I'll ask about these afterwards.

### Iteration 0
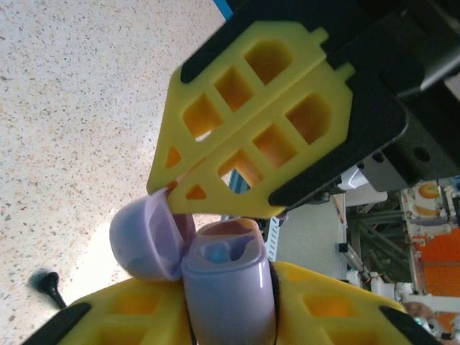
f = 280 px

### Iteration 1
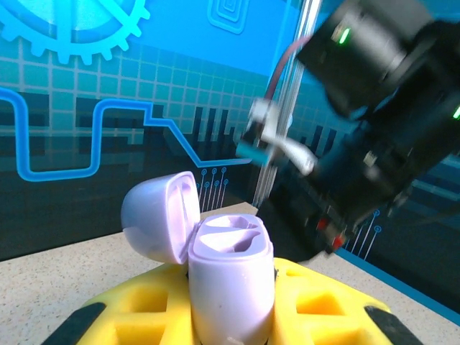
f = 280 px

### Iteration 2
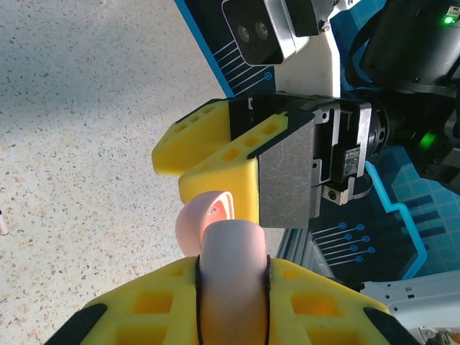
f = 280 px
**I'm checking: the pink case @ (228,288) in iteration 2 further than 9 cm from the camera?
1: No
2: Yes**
1: No

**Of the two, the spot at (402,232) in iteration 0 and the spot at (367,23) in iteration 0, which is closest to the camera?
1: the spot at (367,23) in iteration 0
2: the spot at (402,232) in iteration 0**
1: the spot at (367,23) in iteration 0

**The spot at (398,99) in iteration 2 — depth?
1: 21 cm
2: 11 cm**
1: 21 cm

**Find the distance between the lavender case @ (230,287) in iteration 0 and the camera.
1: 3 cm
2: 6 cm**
2: 6 cm

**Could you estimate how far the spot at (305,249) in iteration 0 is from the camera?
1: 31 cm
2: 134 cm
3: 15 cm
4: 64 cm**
4: 64 cm

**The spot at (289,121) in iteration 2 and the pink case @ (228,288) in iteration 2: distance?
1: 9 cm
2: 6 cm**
1: 9 cm

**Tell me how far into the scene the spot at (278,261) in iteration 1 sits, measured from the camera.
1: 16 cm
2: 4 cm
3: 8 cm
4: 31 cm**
3: 8 cm

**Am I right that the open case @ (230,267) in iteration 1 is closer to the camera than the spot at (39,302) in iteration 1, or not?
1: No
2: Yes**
2: Yes

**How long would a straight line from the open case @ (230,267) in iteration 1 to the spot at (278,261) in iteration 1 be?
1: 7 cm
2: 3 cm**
2: 3 cm

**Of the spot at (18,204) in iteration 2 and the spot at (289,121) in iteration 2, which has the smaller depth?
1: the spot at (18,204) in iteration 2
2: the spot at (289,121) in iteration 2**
2: the spot at (289,121) in iteration 2

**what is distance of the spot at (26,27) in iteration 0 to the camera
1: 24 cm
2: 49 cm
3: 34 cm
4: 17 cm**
1: 24 cm

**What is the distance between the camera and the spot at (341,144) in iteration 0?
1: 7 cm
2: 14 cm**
1: 7 cm

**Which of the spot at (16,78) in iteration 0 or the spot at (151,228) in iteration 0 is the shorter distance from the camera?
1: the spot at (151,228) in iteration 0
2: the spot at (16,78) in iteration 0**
1: the spot at (151,228) in iteration 0

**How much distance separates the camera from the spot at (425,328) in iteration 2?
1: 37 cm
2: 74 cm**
1: 37 cm

